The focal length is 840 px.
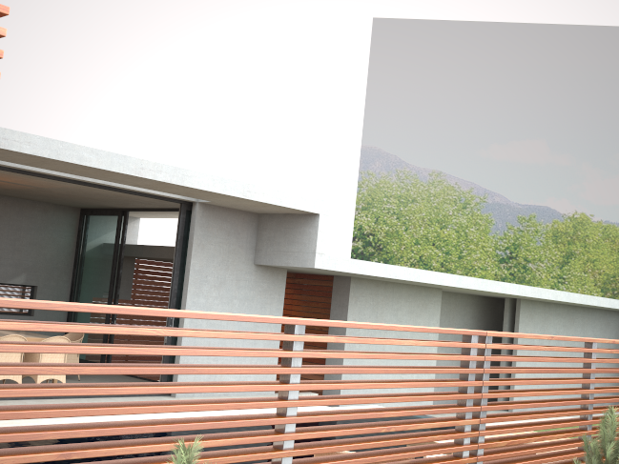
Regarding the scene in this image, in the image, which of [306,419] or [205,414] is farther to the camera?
[205,414]

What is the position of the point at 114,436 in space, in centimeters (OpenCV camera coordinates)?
(-231, 244, 1013)

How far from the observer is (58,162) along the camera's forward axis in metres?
10.9

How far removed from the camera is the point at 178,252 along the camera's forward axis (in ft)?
46.8

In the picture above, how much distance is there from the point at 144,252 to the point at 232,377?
3.92 m

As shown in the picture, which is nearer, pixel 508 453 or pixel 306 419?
pixel 306 419

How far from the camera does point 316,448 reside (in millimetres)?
4572

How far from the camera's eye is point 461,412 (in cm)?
560

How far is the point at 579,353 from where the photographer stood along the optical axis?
2488 centimetres

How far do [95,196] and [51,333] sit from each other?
404 cm

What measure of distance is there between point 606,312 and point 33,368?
82.6 ft

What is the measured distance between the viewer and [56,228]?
17718 millimetres

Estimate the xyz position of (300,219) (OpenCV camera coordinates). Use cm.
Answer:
(-15, -21, 1456)

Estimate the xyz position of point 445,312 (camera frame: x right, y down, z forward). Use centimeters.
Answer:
(362, 215, 2234)

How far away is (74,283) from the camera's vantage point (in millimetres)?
17925

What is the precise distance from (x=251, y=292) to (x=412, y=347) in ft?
16.8

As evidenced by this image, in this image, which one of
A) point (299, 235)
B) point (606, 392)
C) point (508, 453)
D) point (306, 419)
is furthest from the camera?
point (299, 235)

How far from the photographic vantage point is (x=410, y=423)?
5.25 metres

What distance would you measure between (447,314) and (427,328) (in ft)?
57.2

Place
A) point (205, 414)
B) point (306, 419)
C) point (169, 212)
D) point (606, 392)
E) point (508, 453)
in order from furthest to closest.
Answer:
point (169, 212)
point (205, 414)
point (606, 392)
point (508, 453)
point (306, 419)

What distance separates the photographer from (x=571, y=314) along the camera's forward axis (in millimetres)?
24480

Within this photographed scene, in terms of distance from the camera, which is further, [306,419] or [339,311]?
[339,311]

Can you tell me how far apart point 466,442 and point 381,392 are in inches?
491
